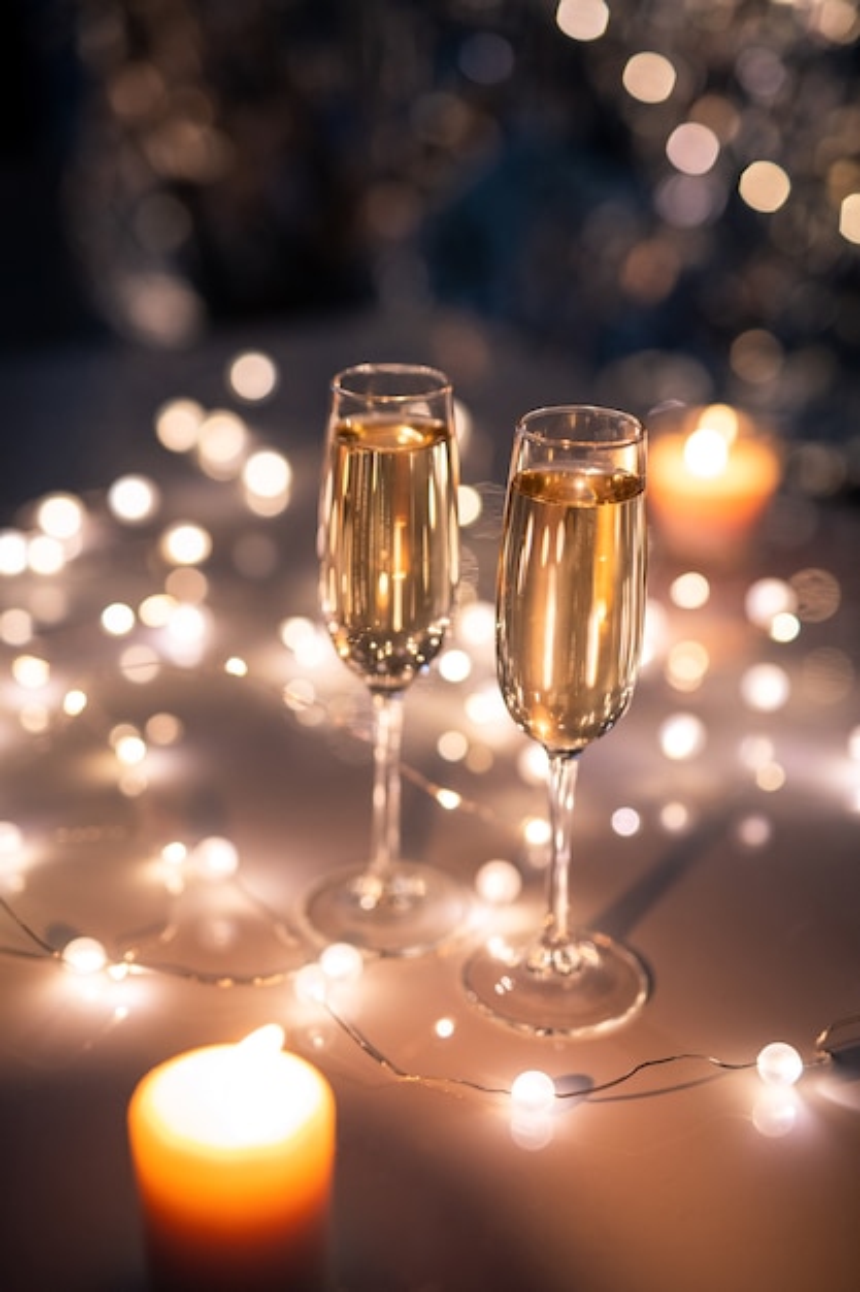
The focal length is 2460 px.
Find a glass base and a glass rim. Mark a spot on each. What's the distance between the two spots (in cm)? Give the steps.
Glass base: at (557, 985), depth ≈ 87.0 cm
Glass rim: at (574, 438), depth ≈ 84.7 cm
Gap across the image ≈ 19.1 cm
Depth gap = 87.0 - 84.7 = 2.3 cm
Total distance = sqrt(gap across the image^2 + depth gap^2) = sqrt(19.1^2 + 2.3^2) = 19.2 cm
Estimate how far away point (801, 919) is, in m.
0.898
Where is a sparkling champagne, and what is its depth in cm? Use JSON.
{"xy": [572, 601], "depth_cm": 81.5}
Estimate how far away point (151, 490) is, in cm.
131.0
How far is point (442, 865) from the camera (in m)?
0.950
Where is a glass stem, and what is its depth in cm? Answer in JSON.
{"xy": [559, 847], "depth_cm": 86.3}
